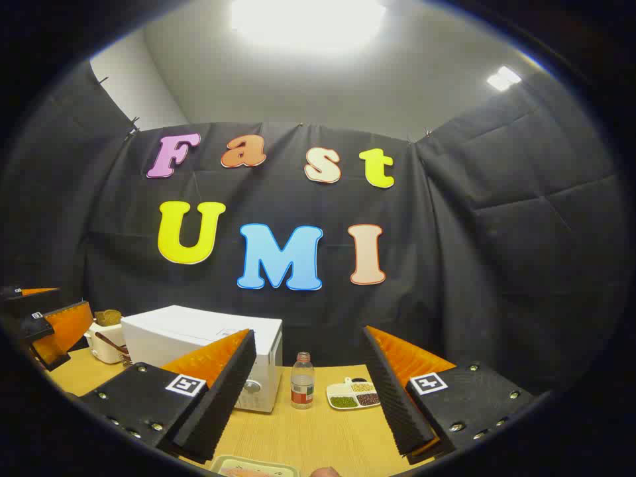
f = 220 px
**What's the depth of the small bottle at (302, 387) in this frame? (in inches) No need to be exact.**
16 inches

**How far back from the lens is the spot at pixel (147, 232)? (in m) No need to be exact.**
0.78 metres

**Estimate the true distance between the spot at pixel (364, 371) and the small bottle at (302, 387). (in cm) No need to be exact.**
36 centimetres

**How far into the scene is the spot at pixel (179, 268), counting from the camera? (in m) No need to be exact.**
0.79 metres

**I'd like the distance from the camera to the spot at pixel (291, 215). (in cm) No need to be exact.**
92 centimetres

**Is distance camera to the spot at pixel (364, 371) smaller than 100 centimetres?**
yes

